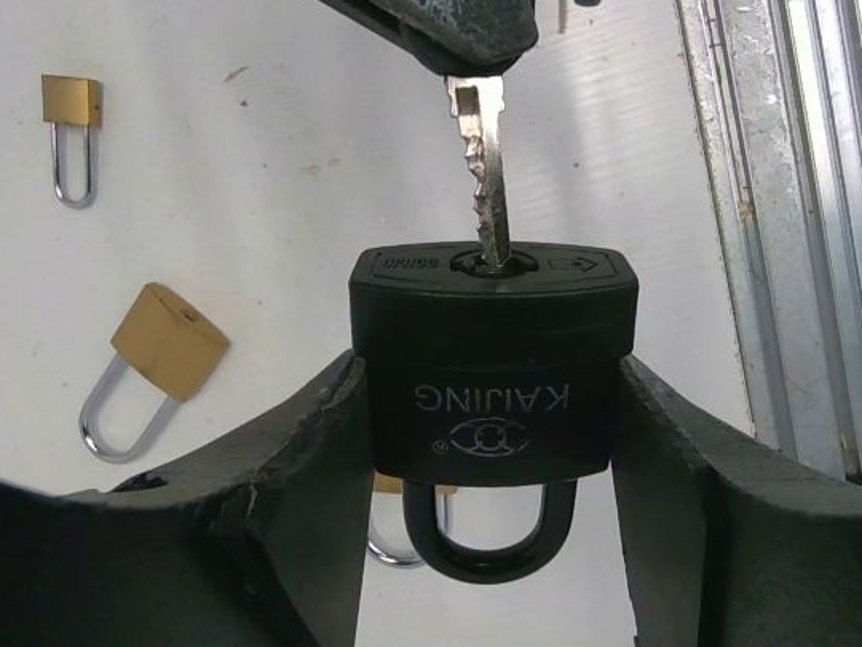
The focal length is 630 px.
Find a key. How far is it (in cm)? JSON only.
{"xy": [476, 96], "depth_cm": 11.5}
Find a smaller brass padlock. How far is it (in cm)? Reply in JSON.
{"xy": [165, 339], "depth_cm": 35.2}
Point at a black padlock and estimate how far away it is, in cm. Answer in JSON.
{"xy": [490, 365], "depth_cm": 12.2}
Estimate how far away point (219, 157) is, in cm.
34.9
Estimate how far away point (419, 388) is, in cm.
12.5
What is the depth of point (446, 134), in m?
0.328
